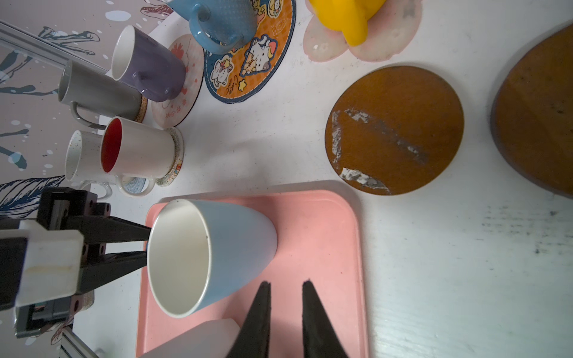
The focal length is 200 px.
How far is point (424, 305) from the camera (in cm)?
15.9
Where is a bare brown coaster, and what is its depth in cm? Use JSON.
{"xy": [394, 124], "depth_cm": 17.5}
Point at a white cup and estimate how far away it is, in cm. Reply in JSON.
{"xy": [138, 147], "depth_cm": 30.6}
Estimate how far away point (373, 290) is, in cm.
17.8
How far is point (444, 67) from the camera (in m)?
0.170
